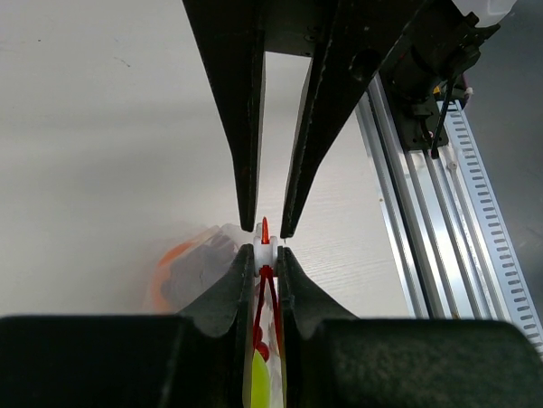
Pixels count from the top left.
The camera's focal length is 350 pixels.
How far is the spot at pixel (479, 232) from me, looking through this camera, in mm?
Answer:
about 459 mm
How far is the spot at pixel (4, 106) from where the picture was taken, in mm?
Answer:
about 402 mm
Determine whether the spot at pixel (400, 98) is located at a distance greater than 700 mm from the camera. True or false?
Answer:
false
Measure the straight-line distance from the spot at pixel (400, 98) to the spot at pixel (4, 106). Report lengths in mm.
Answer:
about 496 mm
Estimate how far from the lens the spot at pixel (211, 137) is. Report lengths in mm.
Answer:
about 435 mm
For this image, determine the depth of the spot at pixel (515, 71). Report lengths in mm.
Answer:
about 567 mm
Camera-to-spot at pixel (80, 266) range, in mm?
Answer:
about 362 mm
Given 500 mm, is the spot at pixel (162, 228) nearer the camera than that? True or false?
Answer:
true
